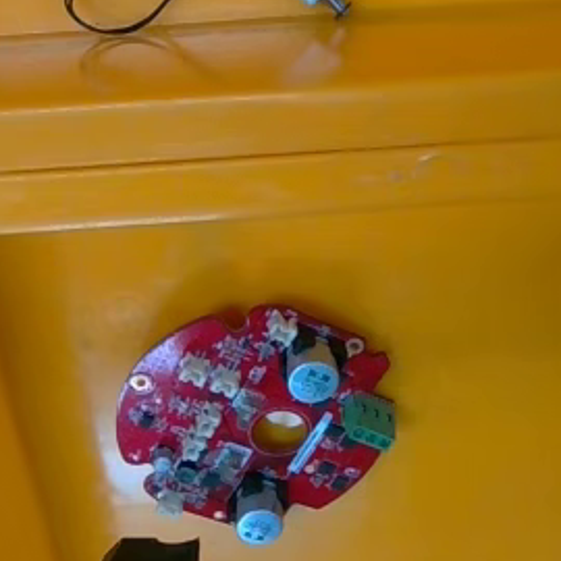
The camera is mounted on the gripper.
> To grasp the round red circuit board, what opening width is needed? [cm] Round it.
10
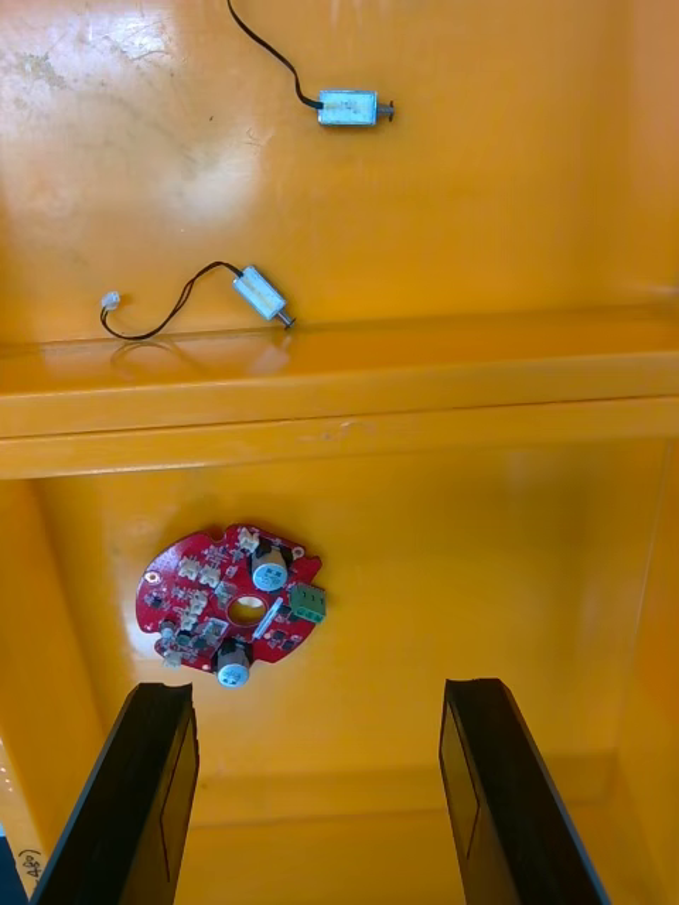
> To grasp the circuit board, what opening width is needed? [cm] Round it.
10
